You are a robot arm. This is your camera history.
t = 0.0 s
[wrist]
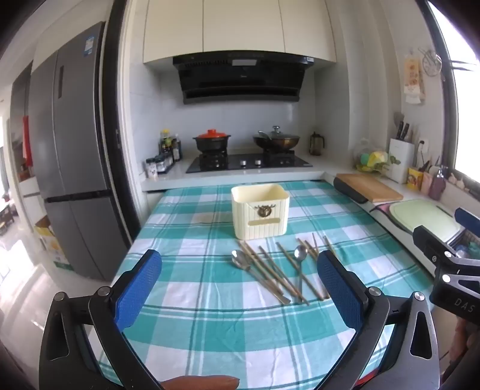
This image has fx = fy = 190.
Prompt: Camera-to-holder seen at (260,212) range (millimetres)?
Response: I'd say 508 millimeters.

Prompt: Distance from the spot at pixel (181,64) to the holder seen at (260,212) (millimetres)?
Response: My estimate is 1009 millimeters.

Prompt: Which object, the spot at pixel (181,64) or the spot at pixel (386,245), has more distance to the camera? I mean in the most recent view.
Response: The spot at pixel (181,64), by depth.

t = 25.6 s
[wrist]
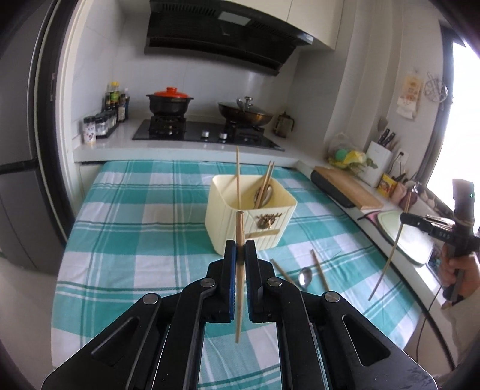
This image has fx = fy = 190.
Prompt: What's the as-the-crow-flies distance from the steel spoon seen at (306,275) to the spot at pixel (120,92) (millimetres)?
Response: Close to 1218 millimeters.

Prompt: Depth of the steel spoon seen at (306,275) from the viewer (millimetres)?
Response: The camera is 348 millimeters from the steel spoon seen at (306,275).

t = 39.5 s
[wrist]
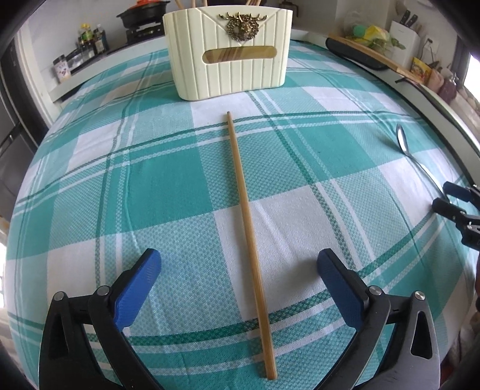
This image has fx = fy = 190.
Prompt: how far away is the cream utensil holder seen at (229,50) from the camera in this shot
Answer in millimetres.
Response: It's about 166 millimeters away.

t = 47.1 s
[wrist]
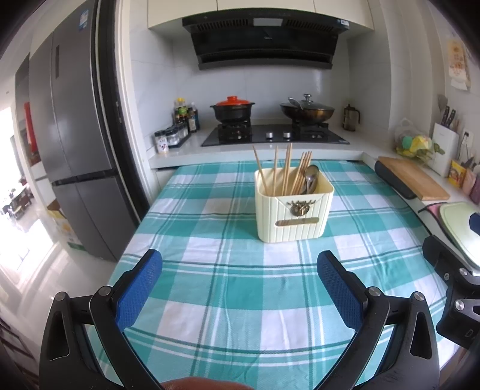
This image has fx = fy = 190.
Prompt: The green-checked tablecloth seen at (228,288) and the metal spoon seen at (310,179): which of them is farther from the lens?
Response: It's the metal spoon.

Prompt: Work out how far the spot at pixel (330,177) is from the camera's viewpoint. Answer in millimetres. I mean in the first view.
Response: I'd say 898 millimeters.

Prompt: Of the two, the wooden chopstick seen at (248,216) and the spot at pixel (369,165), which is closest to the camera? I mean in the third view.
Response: The wooden chopstick seen at (248,216) is in front.

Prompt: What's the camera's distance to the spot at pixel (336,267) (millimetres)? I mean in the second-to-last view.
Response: The camera is 82 millimeters from the spot at pixel (336,267).

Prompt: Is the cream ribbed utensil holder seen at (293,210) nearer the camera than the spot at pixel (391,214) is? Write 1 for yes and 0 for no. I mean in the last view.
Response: 1

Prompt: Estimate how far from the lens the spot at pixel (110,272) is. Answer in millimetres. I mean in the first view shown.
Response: It's roughly 1090 millimeters from the lens.

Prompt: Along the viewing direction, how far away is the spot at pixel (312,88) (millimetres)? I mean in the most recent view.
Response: Around 1062 millimeters.

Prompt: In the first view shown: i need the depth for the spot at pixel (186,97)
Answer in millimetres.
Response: Roughly 1174 millimeters from the viewpoint.

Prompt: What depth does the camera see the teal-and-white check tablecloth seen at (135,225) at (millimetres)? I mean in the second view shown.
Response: That's 378 millimeters.

